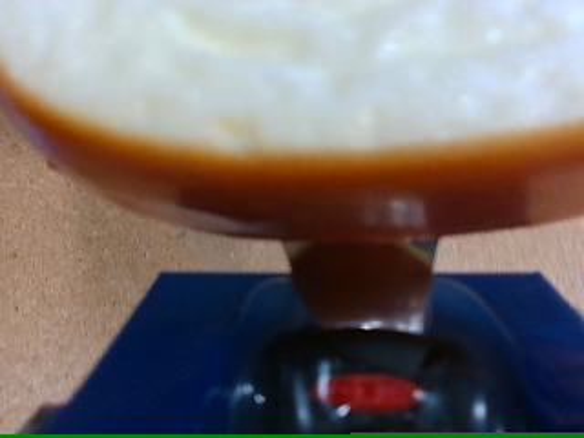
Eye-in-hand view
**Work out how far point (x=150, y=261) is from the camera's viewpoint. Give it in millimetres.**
Maybe 398 millimetres.

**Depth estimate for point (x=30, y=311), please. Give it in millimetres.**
390 millimetres.

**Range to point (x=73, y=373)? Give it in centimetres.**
It's 37.9 centimetres away.

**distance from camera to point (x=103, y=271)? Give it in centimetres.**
Roughly 39.7 centimetres.

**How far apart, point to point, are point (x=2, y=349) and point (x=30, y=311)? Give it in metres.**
Just about 0.030 metres.

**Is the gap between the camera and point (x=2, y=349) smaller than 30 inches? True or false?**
True

